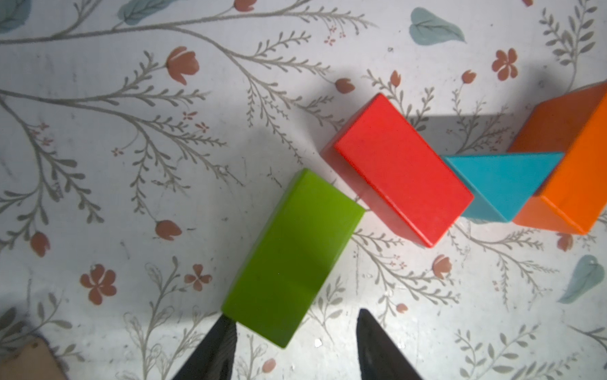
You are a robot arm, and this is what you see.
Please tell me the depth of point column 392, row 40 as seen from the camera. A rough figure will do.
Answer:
0.12 m, roughly.
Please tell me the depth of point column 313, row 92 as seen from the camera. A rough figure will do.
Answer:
0.12 m, roughly.
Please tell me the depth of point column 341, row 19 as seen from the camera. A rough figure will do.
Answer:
0.12 m, roughly.
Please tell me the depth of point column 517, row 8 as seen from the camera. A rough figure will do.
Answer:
0.13 m, roughly.
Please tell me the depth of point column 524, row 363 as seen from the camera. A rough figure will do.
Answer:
0.14 m, roughly.
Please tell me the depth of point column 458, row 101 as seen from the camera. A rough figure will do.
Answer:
0.13 m, roughly.
